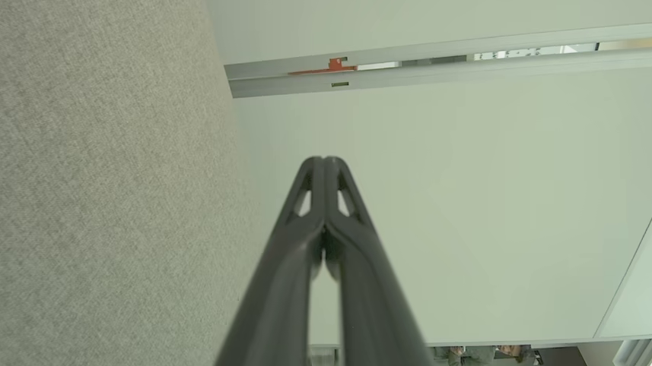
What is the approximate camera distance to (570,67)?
28.05 inches

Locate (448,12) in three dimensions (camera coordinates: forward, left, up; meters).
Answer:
(0.655, -0.221, 0.308)

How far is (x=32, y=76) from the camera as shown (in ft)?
0.523

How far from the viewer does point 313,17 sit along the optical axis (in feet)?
2.195

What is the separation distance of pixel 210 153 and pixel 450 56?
56.1 cm

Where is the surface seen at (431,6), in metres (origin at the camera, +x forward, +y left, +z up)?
(0.649, -0.190, 0.317)

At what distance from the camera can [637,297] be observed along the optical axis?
1099mm

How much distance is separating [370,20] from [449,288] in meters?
0.800

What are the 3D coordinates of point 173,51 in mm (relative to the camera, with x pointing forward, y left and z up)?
(286, 122, 106)

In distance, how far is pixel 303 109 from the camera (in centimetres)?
79.0

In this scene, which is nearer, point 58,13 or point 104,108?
point 58,13

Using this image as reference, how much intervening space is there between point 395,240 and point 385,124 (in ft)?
1.150

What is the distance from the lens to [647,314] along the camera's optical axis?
114.2cm

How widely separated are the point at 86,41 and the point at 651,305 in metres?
1.487

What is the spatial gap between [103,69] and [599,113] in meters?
0.895

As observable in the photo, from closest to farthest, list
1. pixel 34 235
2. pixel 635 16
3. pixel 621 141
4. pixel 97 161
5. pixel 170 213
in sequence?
pixel 34 235, pixel 97 161, pixel 170 213, pixel 635 16, pixel 621 141

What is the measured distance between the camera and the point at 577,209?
3.028ft

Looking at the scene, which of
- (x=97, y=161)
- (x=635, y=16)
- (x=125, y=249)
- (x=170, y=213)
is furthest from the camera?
(x=635, y=16)

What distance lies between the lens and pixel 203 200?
0.327 m

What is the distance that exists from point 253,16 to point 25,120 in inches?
23.15

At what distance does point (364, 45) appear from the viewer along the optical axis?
0.699 metres

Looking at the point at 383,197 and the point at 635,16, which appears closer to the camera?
the point at 635,16
